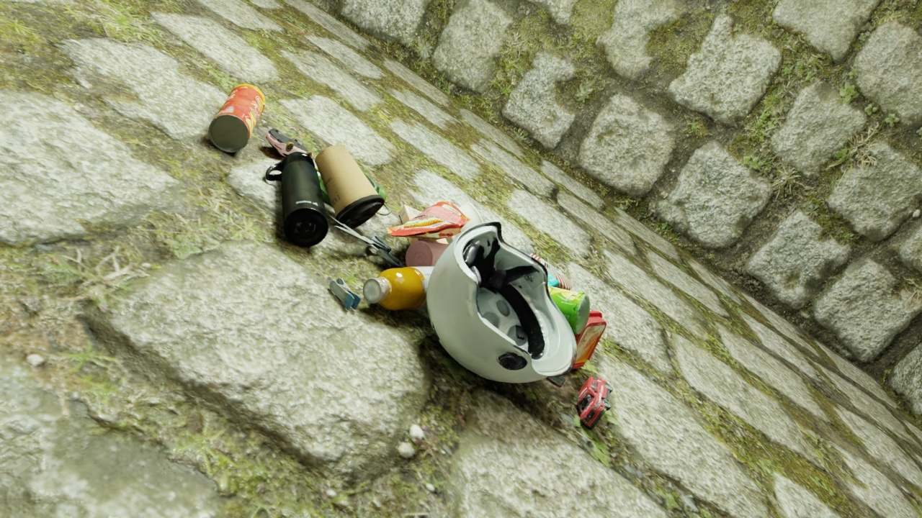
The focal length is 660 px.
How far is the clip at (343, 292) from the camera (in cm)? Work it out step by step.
Opposite edges: (330, 281), (357, 307)
Physical span parallel to the image plane ~ 5.5 cm
Span in pixels = sqrt((357 - 330)**2 + (307 - 281)**2) = 37 px
Depth = focal length * physical span / span in pixels = 660 * 5.5 / 37 = 98.1 cm
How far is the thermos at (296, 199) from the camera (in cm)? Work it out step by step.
Opposite edges: (284, 157), (315, 244)
Physical span parallel to the image plane ~ 15.5 cm
Span in pixels = sqrt((315 - 284)**2 + (244 - 157)**2) = 92 px
Depth = focal length * physical span / span in pixels = 660 * 15.5 / 92 = 111.2 cm
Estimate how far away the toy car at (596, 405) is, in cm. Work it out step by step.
Opposite edges: (592, 376), (592, 428)
Physical span parallel to the image plane ~ 8.5 cm
Span in pixels = 428 - 376 = 52 px
Depth = focal length * physical span / span in pixels = 660 * 8.5 / 52 = 107.9 cm
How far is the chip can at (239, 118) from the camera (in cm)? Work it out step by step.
Opposite edges: (252, 85), (221, 150)
Physical span parallel to the image plane ~ 13.5 cm
Span in pixels = sqrt((252 - 221)**2 + (150 - 85)**2) = 72 px
Depth = focal length * physical span / span in pixels = 660 * 13.5 / 72 = 123.8 cm
